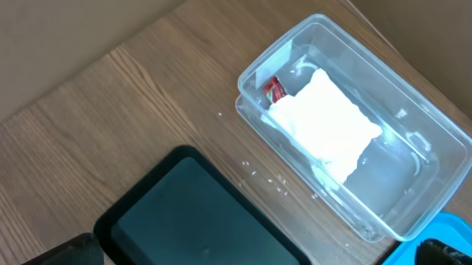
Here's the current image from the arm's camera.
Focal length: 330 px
**Question:** After a 20 cm push forward along its pointing axis, is the end effector still shy of the black tray @ [200, 250]?
**Answer:** Yes

**Question:** What left-right shift would put the TCP in line with the black tray @ [200, 250]?
**Answer:** Left by 8.9 cm

